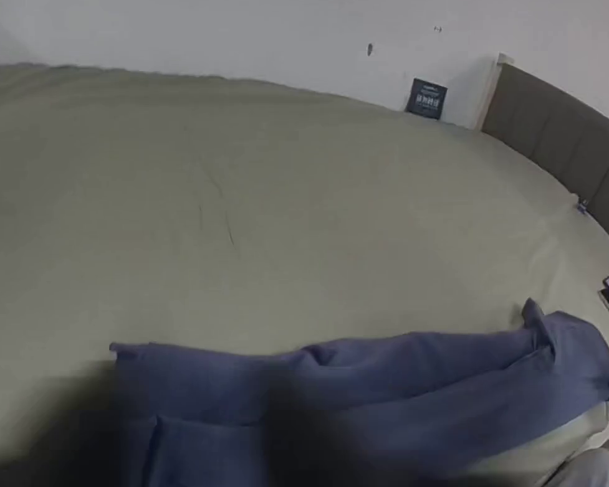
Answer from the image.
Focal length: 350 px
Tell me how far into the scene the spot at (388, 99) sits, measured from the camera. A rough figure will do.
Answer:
Approximately 131 centimeters.
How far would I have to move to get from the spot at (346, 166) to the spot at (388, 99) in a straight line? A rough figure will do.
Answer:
Around 77 centimeters.
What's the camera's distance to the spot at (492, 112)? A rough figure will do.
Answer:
The camera is 132 centimeters from the spot at (492, 112).
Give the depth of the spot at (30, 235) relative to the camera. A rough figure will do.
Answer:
Maybe 34 centimeters.
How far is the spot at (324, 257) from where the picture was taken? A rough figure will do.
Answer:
Roughly 47 centimeters.
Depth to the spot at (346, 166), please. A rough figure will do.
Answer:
71 centimeters.
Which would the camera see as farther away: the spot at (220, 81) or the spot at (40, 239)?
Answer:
It would be the spot at (220, 81).
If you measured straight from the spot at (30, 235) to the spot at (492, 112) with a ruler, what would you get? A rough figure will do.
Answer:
~158 centimeters
